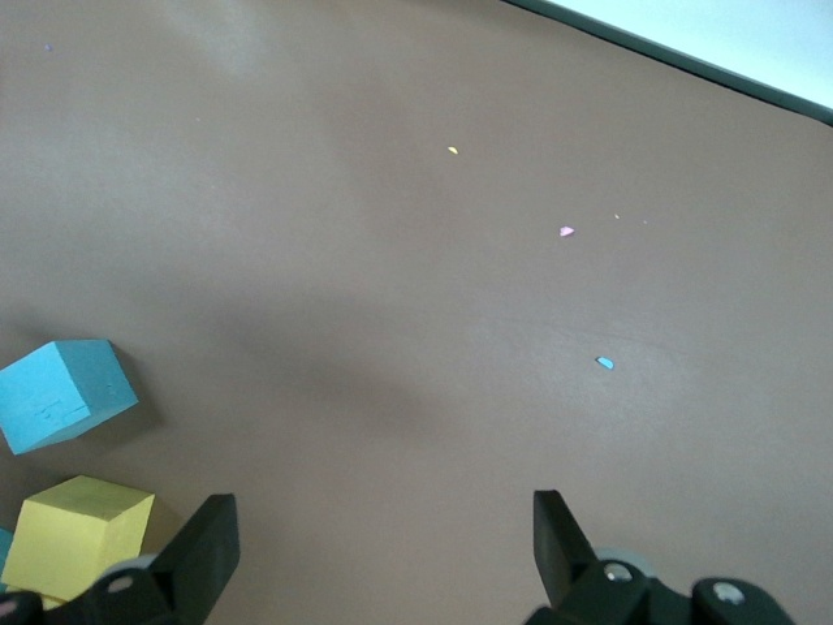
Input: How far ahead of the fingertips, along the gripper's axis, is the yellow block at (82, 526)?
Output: Around 17.3 centimetres.
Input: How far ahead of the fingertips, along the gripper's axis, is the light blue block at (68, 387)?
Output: Around 18.9 centimetres.
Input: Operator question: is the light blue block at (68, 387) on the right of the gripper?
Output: No.
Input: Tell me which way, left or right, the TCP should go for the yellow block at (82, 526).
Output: Left.
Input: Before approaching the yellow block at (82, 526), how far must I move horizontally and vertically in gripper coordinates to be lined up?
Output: Left: 22.2 centimetres, then down: 10.8 centimetres.
